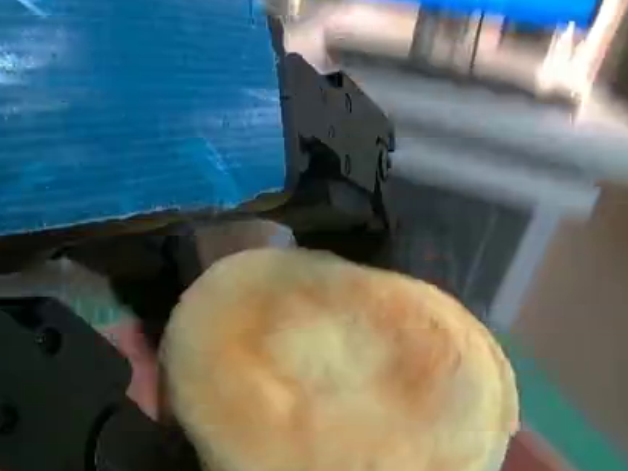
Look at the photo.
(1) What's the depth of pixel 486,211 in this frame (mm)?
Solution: Looks like 1072 millimeters.
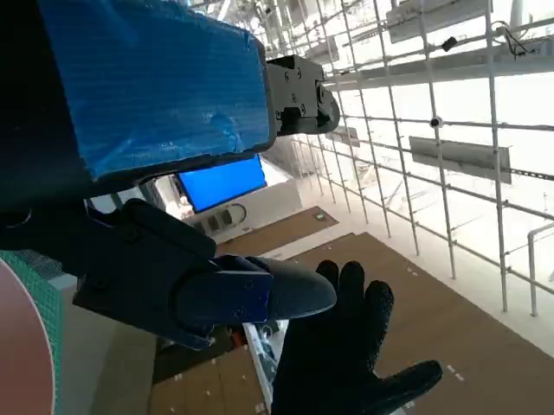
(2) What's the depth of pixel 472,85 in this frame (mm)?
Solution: Looks like 2640 millimeters.
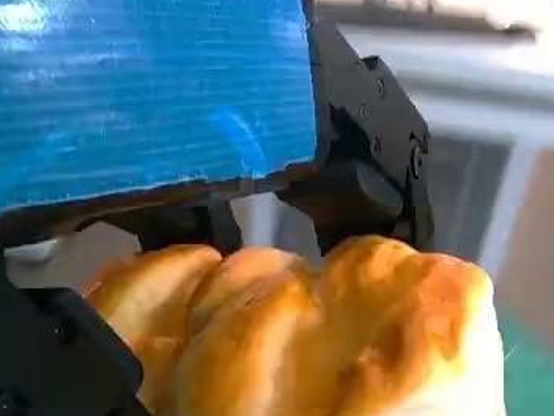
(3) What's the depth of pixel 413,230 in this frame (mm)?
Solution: Looks like 131 millimeters.
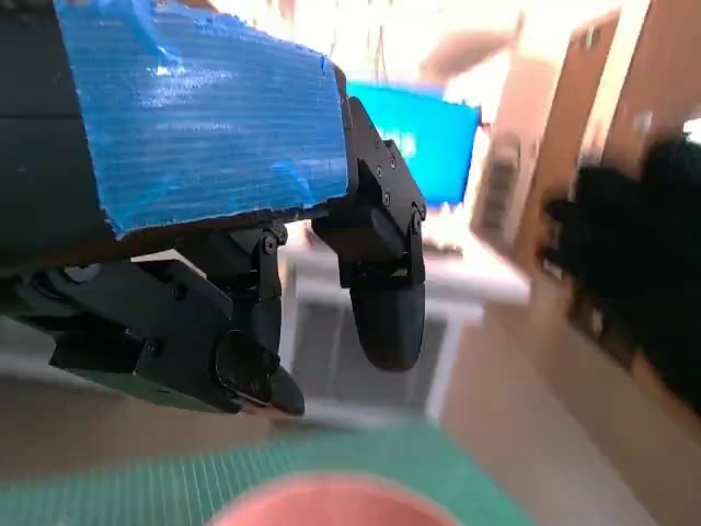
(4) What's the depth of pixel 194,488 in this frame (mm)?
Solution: Looks like 396 millimeters.
